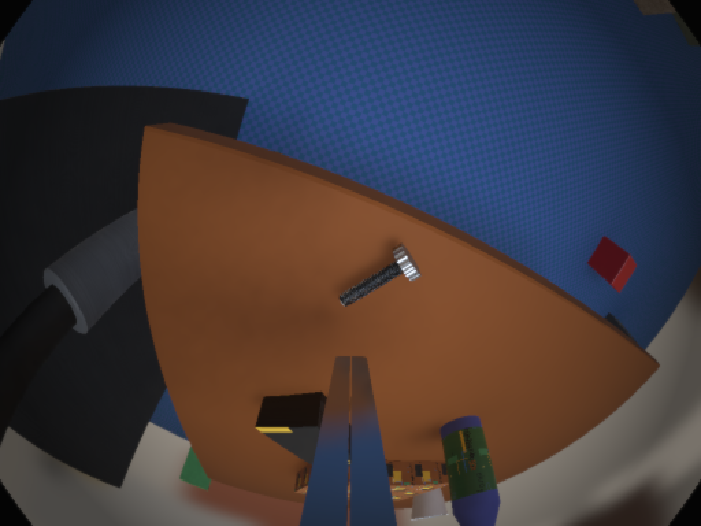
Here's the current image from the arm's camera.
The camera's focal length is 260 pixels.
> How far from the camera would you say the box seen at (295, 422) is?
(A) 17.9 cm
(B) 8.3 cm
(A) 17.9 cm
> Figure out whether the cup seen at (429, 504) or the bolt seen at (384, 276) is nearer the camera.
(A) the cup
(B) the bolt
(B) the bolt
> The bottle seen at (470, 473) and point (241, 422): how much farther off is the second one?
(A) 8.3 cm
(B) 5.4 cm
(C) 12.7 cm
(A) 8.3 cm
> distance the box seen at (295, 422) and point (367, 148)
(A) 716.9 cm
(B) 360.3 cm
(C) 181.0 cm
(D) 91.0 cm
(D) 91.0 cm
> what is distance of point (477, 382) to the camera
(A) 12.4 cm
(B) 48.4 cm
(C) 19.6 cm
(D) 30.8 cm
(C) 19.6 cm
